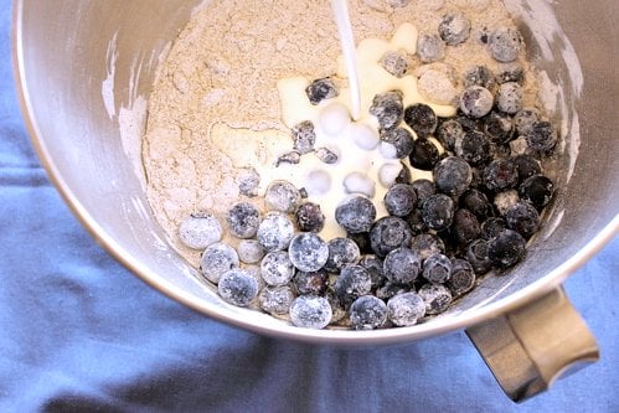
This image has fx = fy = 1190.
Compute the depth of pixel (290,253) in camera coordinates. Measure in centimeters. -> approx. 41.1 cm
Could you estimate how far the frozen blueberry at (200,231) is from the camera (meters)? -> approx. 0.417 m
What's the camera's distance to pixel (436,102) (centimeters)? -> approx. 44.1 cm
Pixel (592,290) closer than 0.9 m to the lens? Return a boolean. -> true
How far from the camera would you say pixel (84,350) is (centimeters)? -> approx. 42.9 cm
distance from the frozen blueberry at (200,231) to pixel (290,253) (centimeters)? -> approx. 3.3 cm
